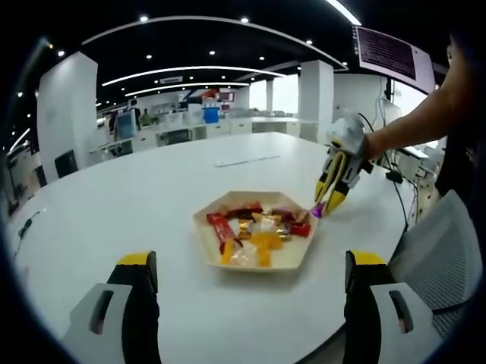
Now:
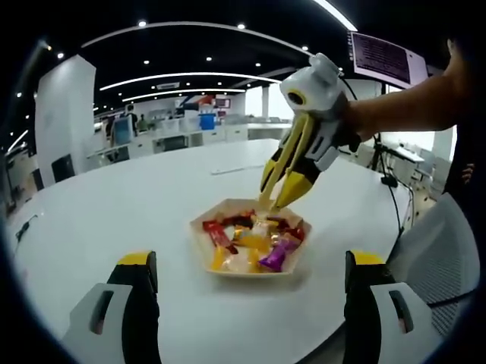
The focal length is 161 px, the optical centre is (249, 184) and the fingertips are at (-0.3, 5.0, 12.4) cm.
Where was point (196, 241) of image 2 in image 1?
[200, 234]
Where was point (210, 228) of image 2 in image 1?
[215, 221]
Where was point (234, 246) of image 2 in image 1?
[239, 240]
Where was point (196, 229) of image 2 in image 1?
[200, 222]
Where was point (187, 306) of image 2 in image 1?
[190, 301]
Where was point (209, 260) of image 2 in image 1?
[213, 254]
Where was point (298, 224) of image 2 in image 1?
[304, 218]
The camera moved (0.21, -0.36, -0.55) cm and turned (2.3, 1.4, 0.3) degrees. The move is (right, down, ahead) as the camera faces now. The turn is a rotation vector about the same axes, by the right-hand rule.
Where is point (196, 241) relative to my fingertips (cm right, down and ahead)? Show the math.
Match in image 1: (200, 234)
Lens distortion: small
With the camera's turn undone = (200, 234) rotated by (-2.3, -1.4, -0.3) degrees = (195, 242)
Shift in x = 195 − 196 = -1 px, too small to triangulate
Depth by eye ≈ 24.8 cm
Right of the camera ≈ -8.9 cm
Down from the camera ≈ 9.6 cm
Offset = (right, down, depth) − fingertips = (-8.9, 9.6, 24.8) − (-0.3, 5.0, 12.4) = (-8.6, 4.6, 12.4) cm
Between the fingers? no
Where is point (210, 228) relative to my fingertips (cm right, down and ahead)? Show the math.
Match in image 1: (215, 221)
Lens distortion: small
With the camera's turn undone = (215, 221) rotated by (-2.3, -1.4, -0.3) degrees = (211, 228)
Shift in x = 211 − 210 = 1 px, too small to triangulate
Depth by eye ≈ 28.8 cm
Right of the camera ≈ -7.2 cm
Down from the camera ≈ 8.3 cm
Offset = (right, down, depth) − fingertips = (-7.2, 8.3, 28.8) − (-0.3, 5.0, 12.4) = (-6.9, 3.3, 16.4) cm
Between the fingers? no
